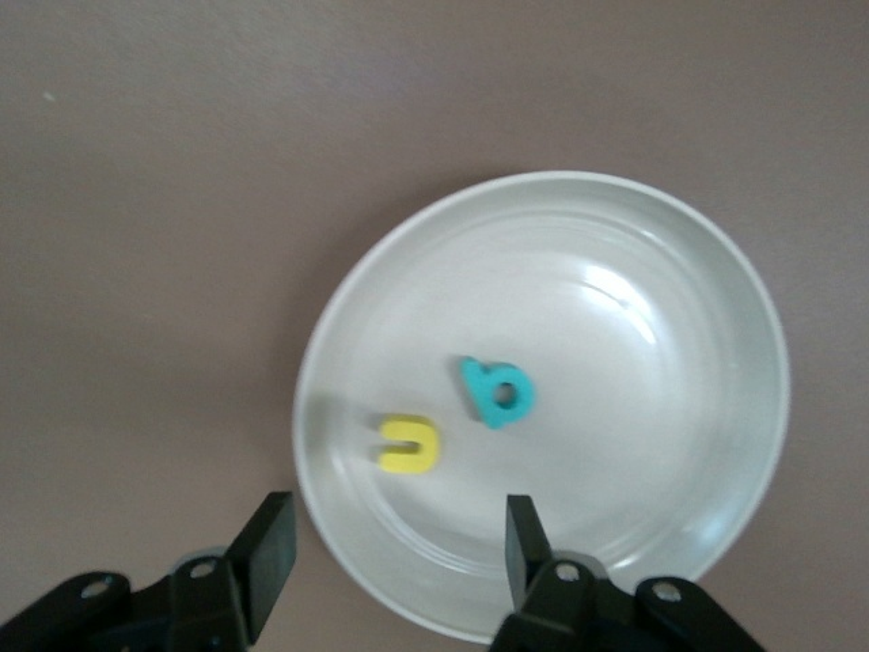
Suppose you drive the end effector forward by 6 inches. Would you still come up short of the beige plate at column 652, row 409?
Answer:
nope
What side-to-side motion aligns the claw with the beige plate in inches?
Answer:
right 4.2 inches
